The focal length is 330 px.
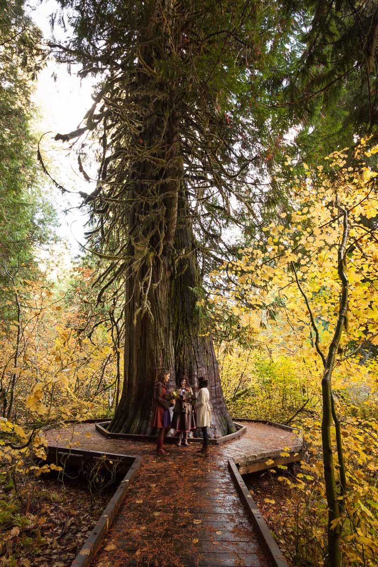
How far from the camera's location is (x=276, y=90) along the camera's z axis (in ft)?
17.1

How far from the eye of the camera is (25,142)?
10180mm

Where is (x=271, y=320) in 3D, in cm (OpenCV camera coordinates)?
(210, 94, 837)

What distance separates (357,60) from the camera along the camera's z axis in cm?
330

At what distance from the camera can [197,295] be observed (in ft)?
25.2

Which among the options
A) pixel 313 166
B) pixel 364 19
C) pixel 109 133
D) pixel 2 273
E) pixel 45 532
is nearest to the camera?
pixel 364 19

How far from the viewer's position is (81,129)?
296 inches

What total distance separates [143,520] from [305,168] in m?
6.06

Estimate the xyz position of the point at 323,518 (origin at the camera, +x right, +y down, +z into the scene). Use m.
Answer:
(1.67, 2.93, 4.08)

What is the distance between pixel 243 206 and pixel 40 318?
29.6 feet

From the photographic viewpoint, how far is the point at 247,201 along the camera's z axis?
7.51 meters

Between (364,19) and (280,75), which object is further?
(280,75)

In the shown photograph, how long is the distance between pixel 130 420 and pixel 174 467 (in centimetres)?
246

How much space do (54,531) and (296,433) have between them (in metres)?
6.18

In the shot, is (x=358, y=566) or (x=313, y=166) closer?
(x=358, y=566)

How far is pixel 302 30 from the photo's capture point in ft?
19.6

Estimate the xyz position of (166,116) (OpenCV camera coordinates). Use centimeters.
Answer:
(-48, -350, 686)

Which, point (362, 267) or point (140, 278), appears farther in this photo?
point (140, 278)

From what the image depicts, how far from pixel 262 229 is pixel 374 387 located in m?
4.75

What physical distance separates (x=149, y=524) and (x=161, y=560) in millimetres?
663

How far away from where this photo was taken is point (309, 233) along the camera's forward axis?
265 inches

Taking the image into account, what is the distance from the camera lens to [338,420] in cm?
313

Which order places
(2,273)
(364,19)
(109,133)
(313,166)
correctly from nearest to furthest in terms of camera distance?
(364,19) < (313,166) < (109,133) < (2,273)
